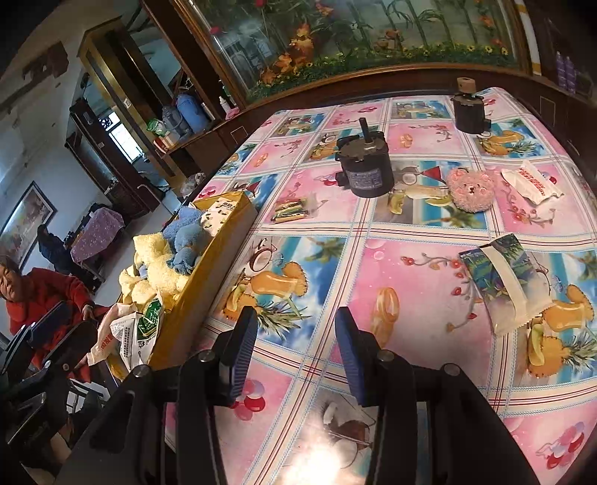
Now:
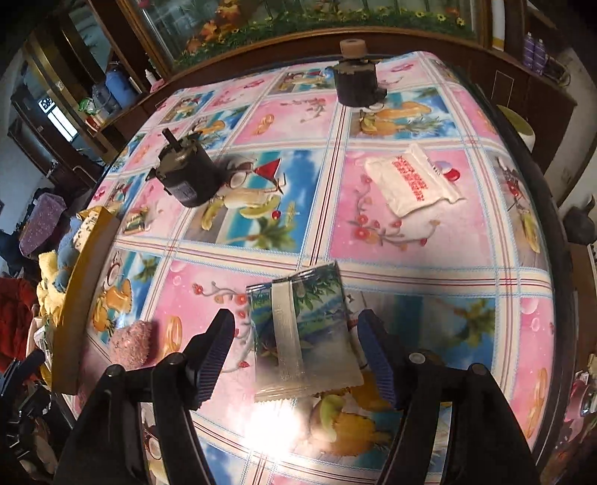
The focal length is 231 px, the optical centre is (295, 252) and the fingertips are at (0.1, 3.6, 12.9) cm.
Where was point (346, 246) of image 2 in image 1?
[513, 224]
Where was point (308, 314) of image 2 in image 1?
[515, 262]
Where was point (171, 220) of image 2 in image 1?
[347, 208]
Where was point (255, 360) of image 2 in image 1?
[487, 306]
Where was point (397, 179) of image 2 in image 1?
[527, 182]
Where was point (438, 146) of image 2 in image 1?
[538, 162]
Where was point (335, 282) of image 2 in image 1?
[519, 244]
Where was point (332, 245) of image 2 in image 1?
[504, 224]
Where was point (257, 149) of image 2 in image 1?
[412, 158]
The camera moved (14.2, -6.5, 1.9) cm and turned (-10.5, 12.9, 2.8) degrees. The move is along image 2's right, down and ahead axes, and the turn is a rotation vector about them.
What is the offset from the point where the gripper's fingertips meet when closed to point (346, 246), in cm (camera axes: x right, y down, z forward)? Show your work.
Match in image 1: (513, 224)
Lens distortion: too large to triangulate
Depth by eye ≈ 17.1 cm
Right of the camera = (x − centre x) × depth / focal length = (346 − 295) × 17.1 / 231 = 3.8 cm
Down from the camera = (y − centre y) × depth / focal length = (246 − 252) × 17.1 / 231 = -0.4 cm
From the fingertips = (right, down, depth) − fingertips = (3.8, -0.4, 17.1) − (0.1, 3.6, 12.9) = (3.7, -4.0, 4.2) cm
Between the fingers? no
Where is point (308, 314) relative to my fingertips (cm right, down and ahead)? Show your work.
Match in image 1: (515, 262)
Lens distortion: too large to triangulate
Depth by eye ≈ 14.3 cm
Right of the camera = (x − centre x) × depth / focal length = (308 − 295) × 14.3 / 231 = 0.8 cm
Down from the camera = (y − centre y) × depth / focal length = (314 − 252) × 14.3 / 231 = 3.8 cm
From the fingertips = (right, down, depth) − fingertips = (0.8, 3.8, 14.3) − (0.1, 3.6, 12.9) = (0.7, 0.2, 1.4) cm
Between the fingers? maybe
